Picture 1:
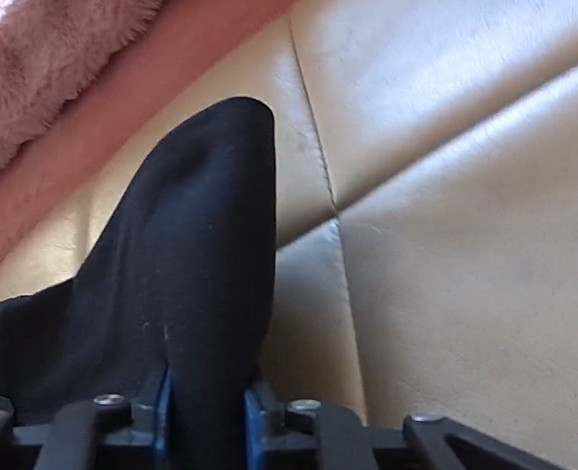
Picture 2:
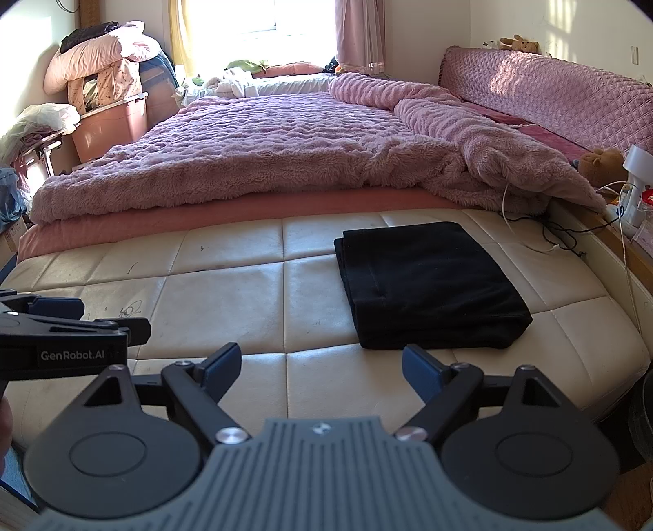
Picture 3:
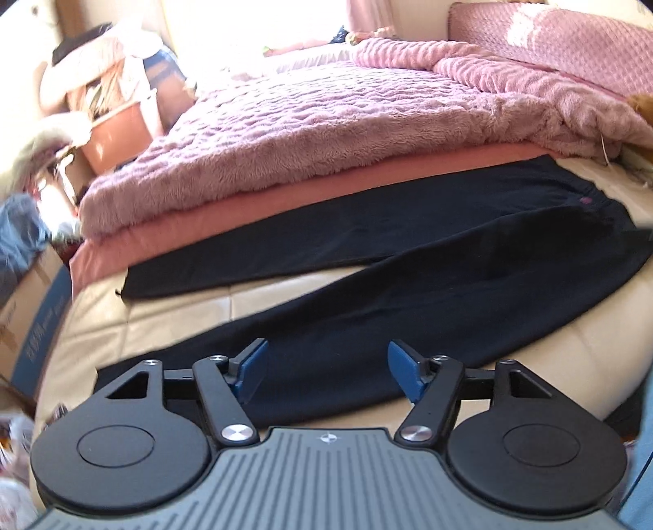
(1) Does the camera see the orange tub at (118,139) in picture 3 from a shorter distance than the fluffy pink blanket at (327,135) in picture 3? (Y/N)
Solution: N
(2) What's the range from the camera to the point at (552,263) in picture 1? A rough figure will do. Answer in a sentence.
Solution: The point at (552,263) in picture 1 has a depth from the camera of 16 centimeters.
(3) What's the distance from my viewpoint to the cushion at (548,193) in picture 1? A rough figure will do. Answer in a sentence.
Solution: The depth of the cushion at (548,193) in picture 1 is 17 centimeters.
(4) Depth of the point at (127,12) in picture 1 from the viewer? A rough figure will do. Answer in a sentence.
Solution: Along the camera's viewing axis, the point at (127,12) in picture 1 is 36 centimeters out.
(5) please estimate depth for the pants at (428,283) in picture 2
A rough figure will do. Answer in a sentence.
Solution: The pants at (428,283) in picture 2 has a depth from the camera of 37 centimeters.
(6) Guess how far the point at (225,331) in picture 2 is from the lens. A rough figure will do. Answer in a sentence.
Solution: The distance between the lens and the point at (225,331) in picture 2 is 37 centimeters.
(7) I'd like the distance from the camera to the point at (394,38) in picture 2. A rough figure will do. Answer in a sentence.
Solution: The distance from the camera to the point at (394,38) in picture 2 is 163 centimeters.
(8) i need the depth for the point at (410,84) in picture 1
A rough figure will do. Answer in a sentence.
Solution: From the lens, the point at (410,84) in picture 1 is about 23 centimeters away.
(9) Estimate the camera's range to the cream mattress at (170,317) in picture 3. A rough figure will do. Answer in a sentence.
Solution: Judging by eye, the cream mattress at (170,317) in picture 3 is 39 centimeters from the camera.
